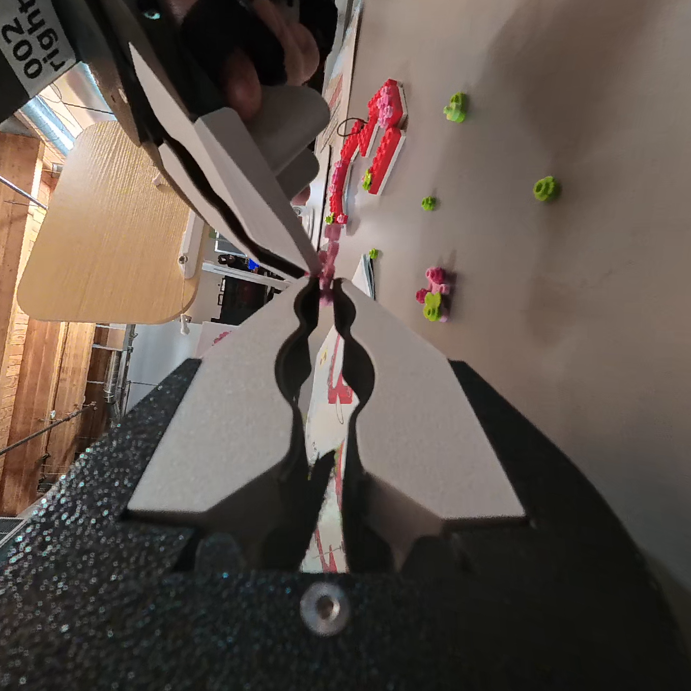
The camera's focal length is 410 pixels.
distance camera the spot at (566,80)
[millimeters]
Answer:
133 millimeters.
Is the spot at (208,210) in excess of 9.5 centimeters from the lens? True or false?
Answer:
True.
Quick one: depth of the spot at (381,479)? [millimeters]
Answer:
71 millimeters.
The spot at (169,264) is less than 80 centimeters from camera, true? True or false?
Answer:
True.
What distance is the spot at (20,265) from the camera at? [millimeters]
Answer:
3876 millimeters.
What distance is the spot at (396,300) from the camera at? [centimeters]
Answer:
25.1 centimeters.
